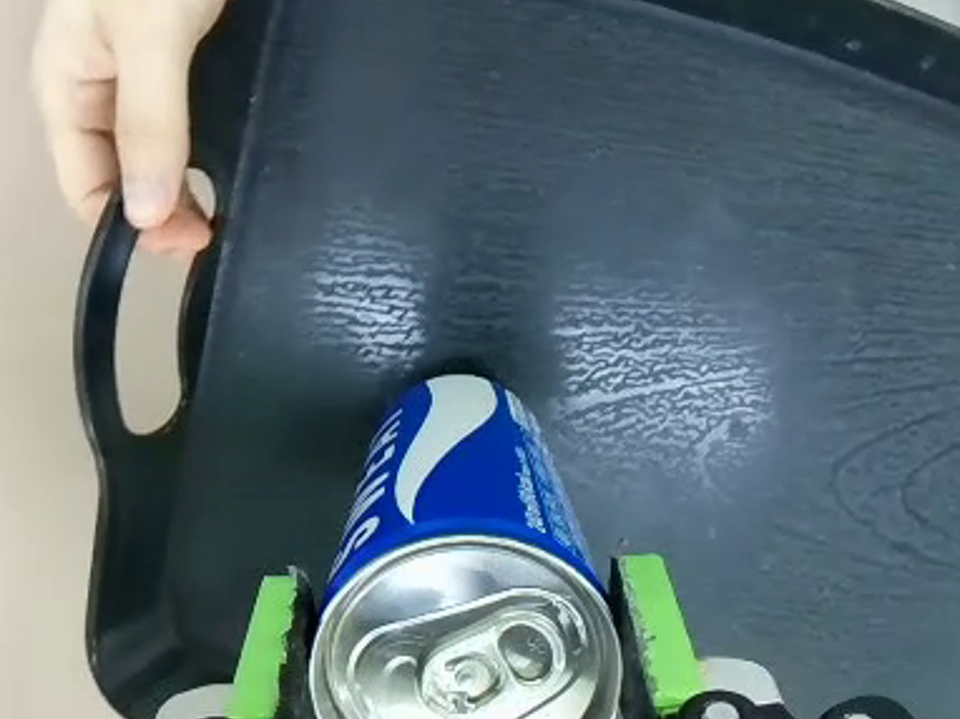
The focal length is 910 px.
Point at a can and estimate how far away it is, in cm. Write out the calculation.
Pixel: (463, 659)
Opposite edges: (314, 643), (586, 552)
Apparent size = sqrt((586 - 314)**2 + (643 - 552)**2) = 287 px
Actual size ~ 4.4 cm
Distance = focal length * actual size / apparent size = 910 * 4.4 / 287 = 14.0 cm
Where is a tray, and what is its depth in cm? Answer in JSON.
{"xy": [833, 282], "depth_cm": 28.0}
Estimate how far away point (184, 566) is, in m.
0.316
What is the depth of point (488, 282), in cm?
29.1
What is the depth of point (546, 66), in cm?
27.8
